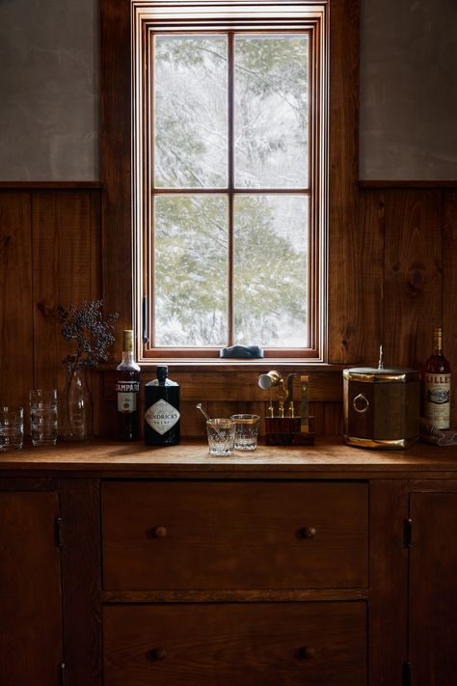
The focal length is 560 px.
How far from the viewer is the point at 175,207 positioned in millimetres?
2301

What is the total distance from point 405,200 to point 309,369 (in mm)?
733

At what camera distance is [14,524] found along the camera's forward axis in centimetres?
175

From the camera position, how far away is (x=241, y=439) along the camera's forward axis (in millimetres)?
1898

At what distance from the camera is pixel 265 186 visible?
2291 mm

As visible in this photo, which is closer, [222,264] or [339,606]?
[339,606]

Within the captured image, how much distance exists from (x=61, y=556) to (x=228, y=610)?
1.77 ft

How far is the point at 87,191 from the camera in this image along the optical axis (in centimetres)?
216

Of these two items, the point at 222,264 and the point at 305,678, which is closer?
the point at 305,678

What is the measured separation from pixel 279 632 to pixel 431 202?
159cm

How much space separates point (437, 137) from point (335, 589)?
1639mm

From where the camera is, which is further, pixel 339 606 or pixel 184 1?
pixel 184 1

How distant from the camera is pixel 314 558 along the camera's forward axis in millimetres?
1719

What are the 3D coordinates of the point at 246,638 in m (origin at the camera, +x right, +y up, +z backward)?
(0.05, -0.90, -1.72)

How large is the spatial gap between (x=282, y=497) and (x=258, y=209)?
116 cm

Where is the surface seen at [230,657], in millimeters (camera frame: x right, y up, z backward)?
(7, -955, -1717)

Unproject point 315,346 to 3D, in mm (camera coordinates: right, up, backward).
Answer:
(352, -16, -2277)

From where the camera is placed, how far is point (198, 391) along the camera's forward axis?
2135mm

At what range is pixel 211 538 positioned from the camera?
1.71 metres

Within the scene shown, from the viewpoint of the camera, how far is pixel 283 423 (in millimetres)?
1980

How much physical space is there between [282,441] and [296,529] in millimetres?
341
